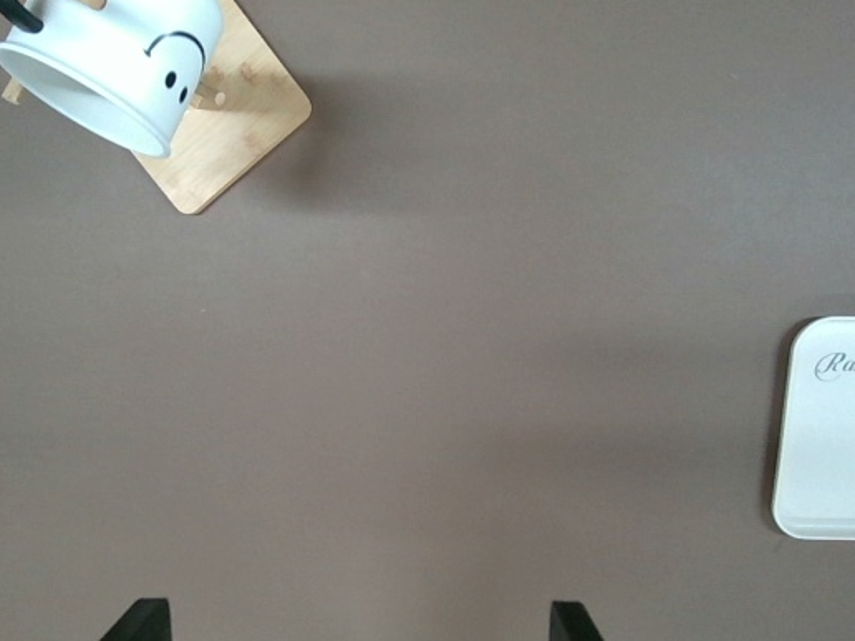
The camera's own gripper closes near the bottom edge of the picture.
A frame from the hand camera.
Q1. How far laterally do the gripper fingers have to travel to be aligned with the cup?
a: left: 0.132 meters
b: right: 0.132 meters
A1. a

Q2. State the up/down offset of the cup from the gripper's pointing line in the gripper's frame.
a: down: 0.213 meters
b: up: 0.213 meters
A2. b

